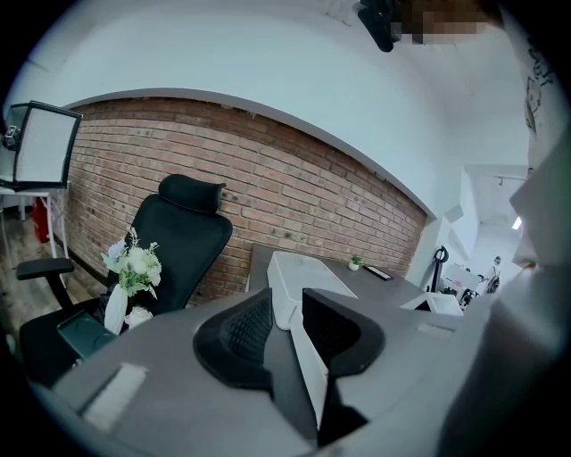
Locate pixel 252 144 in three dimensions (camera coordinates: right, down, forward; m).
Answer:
(-0.182, -0.424, 0.633)

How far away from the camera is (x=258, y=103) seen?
1.594 feet

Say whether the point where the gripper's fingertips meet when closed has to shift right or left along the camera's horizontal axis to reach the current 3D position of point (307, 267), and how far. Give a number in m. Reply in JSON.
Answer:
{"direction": "right", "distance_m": 0.057}

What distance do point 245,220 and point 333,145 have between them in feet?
2.124

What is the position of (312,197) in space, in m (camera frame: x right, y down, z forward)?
(0.150, -0.159, 0.765)

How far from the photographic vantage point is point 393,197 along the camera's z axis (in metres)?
0.917

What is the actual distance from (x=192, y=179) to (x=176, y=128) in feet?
1.127

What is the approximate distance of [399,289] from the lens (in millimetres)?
620

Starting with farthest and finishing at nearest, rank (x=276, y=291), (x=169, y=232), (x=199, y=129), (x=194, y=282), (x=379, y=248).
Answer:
(x=379, y=248) → (x=199, y=129) → (x=169, y=232) → (x=194, y=282) → (x=276, y=291)

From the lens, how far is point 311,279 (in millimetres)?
342

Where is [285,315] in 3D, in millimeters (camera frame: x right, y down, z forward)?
(-2, 185, 246)

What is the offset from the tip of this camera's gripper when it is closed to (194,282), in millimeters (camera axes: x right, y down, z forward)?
(-317, 138, 268)

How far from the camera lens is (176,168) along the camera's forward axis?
56.5cm

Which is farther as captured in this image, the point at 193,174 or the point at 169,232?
the point at 193,174

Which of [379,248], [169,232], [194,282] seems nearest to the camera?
[194,282]

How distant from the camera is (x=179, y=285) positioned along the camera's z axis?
362 millimetres

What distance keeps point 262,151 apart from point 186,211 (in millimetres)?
474

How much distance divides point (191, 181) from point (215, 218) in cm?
24.0

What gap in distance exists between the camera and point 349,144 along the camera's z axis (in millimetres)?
609

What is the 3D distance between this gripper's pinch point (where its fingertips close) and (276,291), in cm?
23.7

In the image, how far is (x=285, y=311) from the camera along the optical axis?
0.809ft

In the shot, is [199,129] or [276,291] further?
[199,129]

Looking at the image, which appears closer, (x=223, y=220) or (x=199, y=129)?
(x=223, y=220)

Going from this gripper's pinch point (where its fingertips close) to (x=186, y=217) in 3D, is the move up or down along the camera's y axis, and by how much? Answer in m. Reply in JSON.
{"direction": "up", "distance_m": 0.085}

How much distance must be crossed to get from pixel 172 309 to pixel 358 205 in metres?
1.091

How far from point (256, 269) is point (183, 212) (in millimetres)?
389

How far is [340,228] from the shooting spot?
0.851 m
